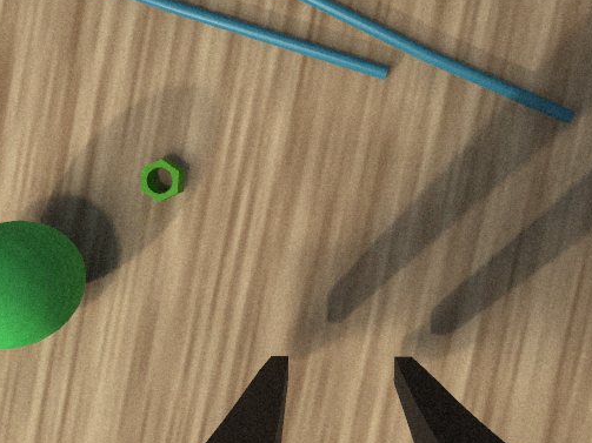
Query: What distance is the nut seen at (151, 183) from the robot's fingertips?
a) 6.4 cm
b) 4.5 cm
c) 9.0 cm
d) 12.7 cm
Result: c
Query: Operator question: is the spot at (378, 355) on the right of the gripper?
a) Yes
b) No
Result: a
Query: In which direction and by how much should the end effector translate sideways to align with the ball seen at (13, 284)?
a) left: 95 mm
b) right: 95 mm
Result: a
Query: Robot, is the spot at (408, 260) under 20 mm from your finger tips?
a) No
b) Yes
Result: a
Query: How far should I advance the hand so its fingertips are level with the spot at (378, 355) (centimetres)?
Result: 0.9 cm
